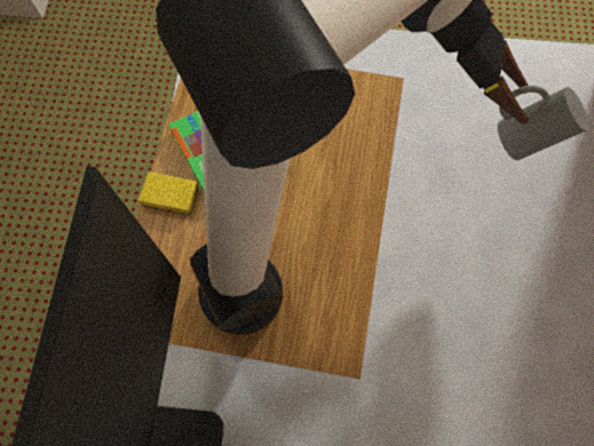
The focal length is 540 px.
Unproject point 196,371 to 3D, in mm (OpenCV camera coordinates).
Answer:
(-163, 240, 883)

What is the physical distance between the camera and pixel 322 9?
415mm

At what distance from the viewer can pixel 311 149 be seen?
1.027 m

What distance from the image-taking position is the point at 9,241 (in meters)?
1.784

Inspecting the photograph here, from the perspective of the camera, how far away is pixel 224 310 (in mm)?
784

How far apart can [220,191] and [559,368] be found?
2.222ft

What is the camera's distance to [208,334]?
2.964 ft

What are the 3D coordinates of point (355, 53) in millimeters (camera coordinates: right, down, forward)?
(52, -151, 484)

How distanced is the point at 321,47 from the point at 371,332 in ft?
2.070

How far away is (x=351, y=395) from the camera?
866 mm

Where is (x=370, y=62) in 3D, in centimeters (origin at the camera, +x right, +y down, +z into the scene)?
(14.8, -32.5, 109.8)

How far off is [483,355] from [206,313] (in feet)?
1.509

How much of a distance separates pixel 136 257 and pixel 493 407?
60.8cm

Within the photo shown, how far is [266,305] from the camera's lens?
2.709ft

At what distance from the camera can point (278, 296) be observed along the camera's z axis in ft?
2.669

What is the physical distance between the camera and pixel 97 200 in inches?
19.45

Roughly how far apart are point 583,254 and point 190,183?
0.708 m

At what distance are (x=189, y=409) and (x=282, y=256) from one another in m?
0.291
